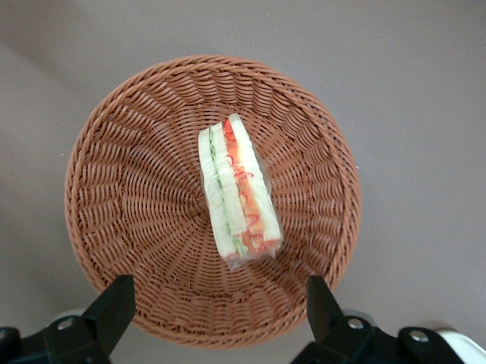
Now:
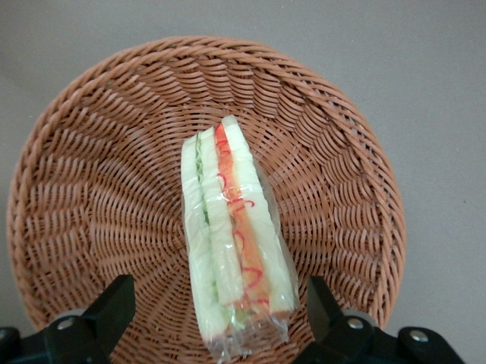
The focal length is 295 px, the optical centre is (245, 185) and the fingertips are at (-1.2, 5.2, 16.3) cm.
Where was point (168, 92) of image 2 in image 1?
[187, 95]
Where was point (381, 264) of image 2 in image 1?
[343, 222]
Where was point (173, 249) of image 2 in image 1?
[189, 216]
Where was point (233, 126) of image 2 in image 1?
[237, 121]
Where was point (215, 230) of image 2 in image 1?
[226, 192]
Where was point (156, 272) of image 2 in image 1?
[174, 234]
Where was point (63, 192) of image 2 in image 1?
[104, 170]
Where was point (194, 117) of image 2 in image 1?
[206, 114]
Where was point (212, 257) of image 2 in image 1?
[225, 208]
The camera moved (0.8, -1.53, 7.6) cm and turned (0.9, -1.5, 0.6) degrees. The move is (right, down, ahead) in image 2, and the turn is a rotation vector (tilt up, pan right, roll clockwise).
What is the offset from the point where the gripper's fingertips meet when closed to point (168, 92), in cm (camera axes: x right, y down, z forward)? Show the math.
Match in image 1: (187, 95)
Lens distortion: small
With the camera's turn undone = (187, 95) rotated by (-0.9, 1.5, -0.6) degrees = (194, 101)
Shift in x = 194 - 168 = 26 px
Pixels from centre = 194 - 245 = -51 px
Depth = (focal length × move right - pixels from centre × move ahead) / shift = (295 × 0.8 - (-51) × 7.6) / 26 = (236 - (-387.6)) / 26 = 623.6 / 26 = 24.0 cm
Right of the camera = (x - centre x) × depth / focal length = (168 - 245) × 24.0 / 295 = -6.3 cm
Down from the camera = (y - centre y) × depth / focal length = (92 - 185) × 24.0 / 295 = -7.6 cm
From the fingertips = (right, down, depth) - fingertips = (-6.3, -7.6, 24.0) - (-1.2, 5.2, 16.3) = (-5.1, -12.8, 7.7) cm
Between the fingers? no
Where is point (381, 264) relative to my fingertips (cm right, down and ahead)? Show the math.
Match in image 1: (343, 222)
Lens distortion: small
With the camera's turn undone = (343, 222) rotated by (-0.9, 1.5, -0.6) degrees = (352, 226)
Shift in y = 226 - 264 = -38 px
Pixels from centre = 226 - 185 = 41 px
Depth = (focal length × move down - pixels from centre × move ahead) / shift = (295 × (-1.53) - 41 × 7.6) / (-38) = (-451.35 - 311.6) / (-38) = -762.95 / (-38) = 20.1 cm
Right of the camera = (x - centre x) × depth / focal length = (381 - 245) × 20.1 / 295 = 9.3 cm
Down from the camera = (y - centre y) × depth / focal length = (264 - 185) × 20.1 / 295 = 5.4 cm
From the fingertips = (right, down, depth) - fingertips = (9.3, 5.4, 20.1) - (-1.2, 5.2, 16.3) = (10.5, 0.2, 3.8) cm
Between the fingers? no
